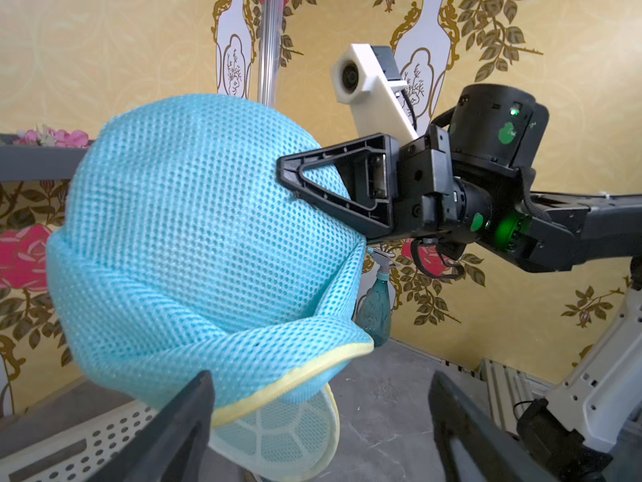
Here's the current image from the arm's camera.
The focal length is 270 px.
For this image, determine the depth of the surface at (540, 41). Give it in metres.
0.538 m.
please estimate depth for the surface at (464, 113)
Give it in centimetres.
22.3 cm.
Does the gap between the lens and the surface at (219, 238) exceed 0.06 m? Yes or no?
Yes.
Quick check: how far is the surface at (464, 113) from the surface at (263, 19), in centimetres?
77.5 cm.
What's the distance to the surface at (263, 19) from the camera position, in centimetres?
74.9 cm.
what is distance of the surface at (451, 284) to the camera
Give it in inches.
28.0 in.
